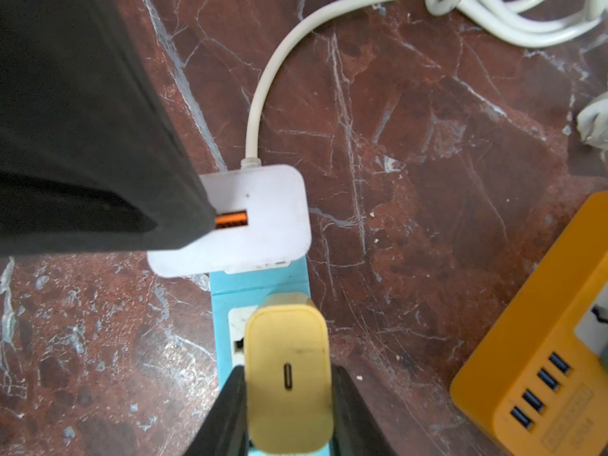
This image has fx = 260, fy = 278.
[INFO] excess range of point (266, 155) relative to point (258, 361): 81 millimeters
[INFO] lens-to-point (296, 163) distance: 164 millimeters
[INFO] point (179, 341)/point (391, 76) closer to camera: Point (179, 341)
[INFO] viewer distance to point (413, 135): 173 millimeters
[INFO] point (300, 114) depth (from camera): 168 millimeters
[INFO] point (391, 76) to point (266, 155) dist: 98 millimeters
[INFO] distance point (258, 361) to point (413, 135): 158 millimeters
